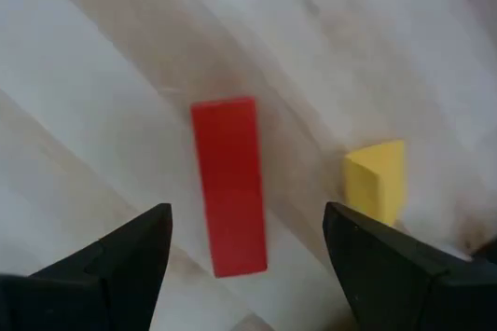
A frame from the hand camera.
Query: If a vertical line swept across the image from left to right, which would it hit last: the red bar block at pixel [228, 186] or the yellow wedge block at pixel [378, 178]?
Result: the yellow wedge block
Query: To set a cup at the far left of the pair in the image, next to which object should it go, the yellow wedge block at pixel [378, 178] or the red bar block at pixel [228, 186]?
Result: the red bar block
